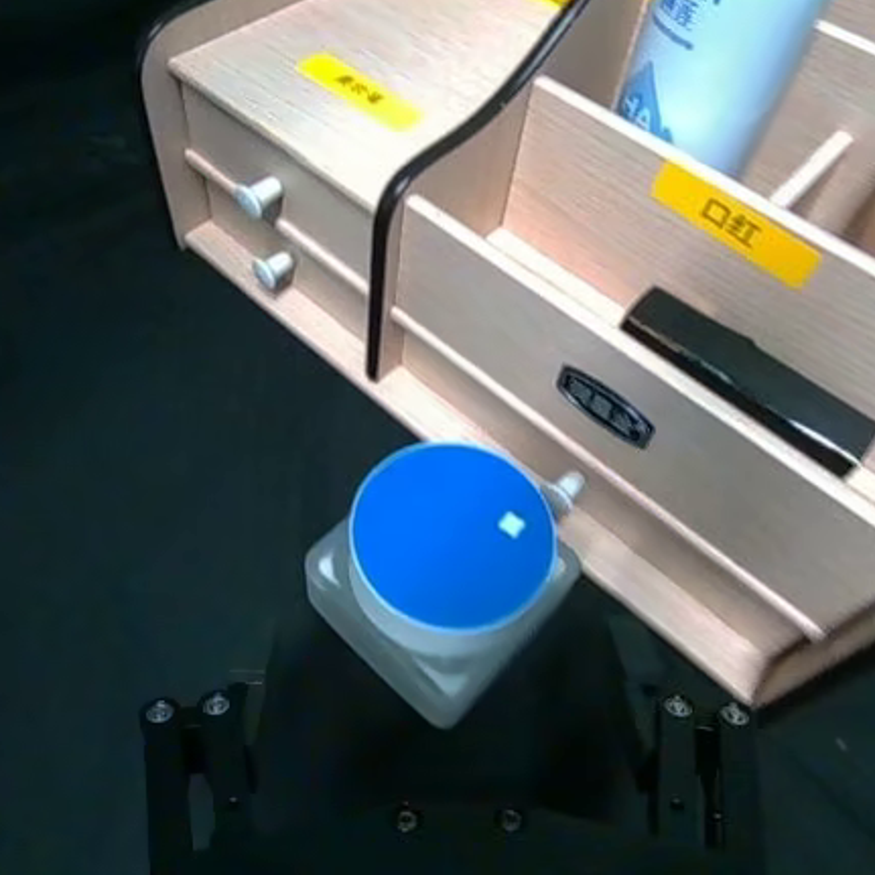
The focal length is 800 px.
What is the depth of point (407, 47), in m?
0.287
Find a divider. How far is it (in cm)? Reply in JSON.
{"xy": [861, 327], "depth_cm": 21.1}
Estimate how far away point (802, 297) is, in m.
0.219
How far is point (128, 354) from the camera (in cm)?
29.8
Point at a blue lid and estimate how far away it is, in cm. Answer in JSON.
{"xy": [451, 528], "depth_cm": 20.7}
